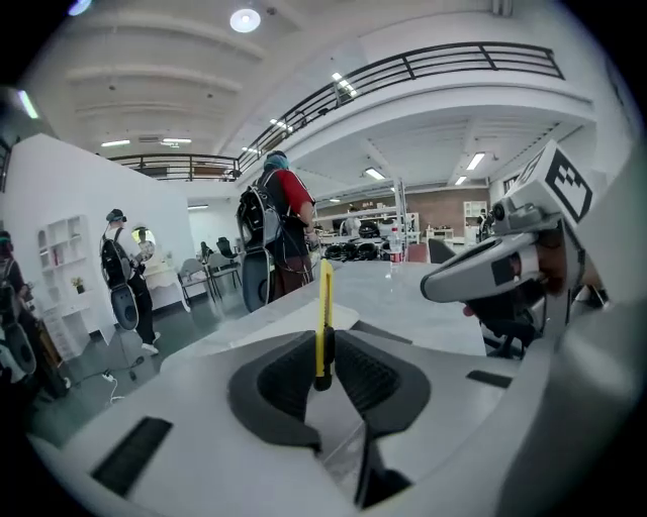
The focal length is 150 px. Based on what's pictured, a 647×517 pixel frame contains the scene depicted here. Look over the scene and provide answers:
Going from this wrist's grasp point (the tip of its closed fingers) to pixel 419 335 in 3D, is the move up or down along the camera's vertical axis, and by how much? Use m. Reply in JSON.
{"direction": "down", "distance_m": 0.136}

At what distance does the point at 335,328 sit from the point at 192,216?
5.18 metres

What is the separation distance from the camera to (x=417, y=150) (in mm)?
2729

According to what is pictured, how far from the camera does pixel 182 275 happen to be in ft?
6.76

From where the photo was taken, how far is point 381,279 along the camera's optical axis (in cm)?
70.7

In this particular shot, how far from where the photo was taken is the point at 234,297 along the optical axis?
241.9 centimetres

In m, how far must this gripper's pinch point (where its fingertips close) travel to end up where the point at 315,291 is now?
0.58

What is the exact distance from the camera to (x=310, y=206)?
0.93m

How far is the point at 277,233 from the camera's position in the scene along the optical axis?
0.94m

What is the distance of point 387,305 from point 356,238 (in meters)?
2.06

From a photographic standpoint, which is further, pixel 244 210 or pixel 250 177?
pixel 250 177

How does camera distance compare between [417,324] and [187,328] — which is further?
[187,328]

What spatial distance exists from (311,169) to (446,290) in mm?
4439

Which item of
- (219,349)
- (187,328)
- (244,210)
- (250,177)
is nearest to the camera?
(219,349)

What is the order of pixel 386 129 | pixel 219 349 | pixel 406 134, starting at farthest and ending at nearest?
pixel 406 134, pixel 386 129, pixel 219 349

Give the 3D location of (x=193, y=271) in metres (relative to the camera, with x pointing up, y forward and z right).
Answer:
(-0.228, 2.210, -2.293)

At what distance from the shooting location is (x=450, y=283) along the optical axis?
4.05 inches

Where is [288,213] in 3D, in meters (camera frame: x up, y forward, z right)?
(0.293, 0.961, -0.229)

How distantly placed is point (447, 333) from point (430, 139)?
12.098ft

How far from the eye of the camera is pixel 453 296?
102 mm

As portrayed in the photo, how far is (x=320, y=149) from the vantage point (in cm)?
236.3

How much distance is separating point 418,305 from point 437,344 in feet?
0.59

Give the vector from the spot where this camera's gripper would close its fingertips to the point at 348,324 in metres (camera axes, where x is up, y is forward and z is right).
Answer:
(-0.087, 0.194, 0.044)

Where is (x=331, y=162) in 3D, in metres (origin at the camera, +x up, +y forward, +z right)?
(2.395, 3.418, 0.182)

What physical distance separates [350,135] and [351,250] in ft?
6.22

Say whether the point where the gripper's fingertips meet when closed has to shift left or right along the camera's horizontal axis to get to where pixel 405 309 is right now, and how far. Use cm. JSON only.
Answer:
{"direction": "right", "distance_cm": 24.9}
